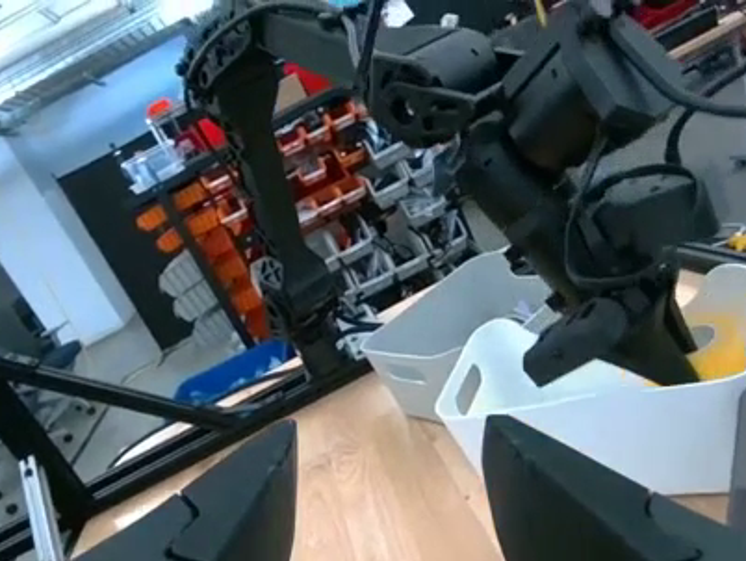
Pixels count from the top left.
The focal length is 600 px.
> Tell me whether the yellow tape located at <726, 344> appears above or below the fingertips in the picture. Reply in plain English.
In the picture, the yellow tape located at <726, 344> is above the fingertips.
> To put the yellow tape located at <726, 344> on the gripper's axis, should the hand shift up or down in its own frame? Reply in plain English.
To aim directly at the yellow tape located at <726, 344>, the end effector must shift, in its own frame, down.
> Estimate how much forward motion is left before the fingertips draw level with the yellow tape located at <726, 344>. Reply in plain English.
Depth-wise, along the approach, the yellow tape located at <726, 344> lies in front of the fingers by 269 mm.
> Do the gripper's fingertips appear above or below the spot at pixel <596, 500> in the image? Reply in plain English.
The gripper's fingertips appear above the spot at pixel <596, 500> in the image.
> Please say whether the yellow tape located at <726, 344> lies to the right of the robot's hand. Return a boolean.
true
